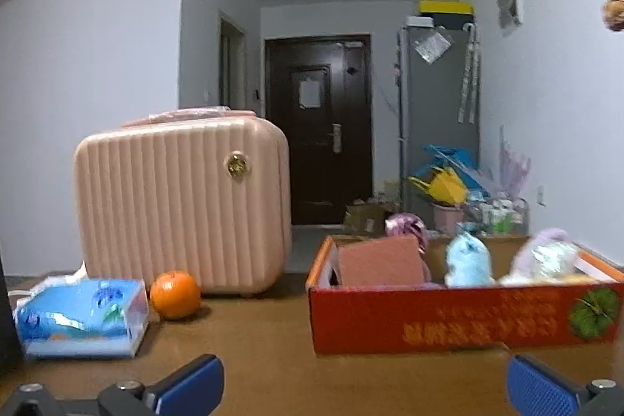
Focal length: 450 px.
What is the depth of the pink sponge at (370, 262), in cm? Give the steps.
True span: about 10.2 cm
Endpoints: (338, 264), (421, 259)
Span in pixels = sqrt((421 - 338)^2 + (264 - 259)^2) = 83 px
Distance from the camera = focal length * true span / span in pixels = 450 * 10.2 / 83 = 55.3 cm
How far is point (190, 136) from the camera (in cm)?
52.4
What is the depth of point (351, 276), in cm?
54.0
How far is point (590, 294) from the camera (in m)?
0.407
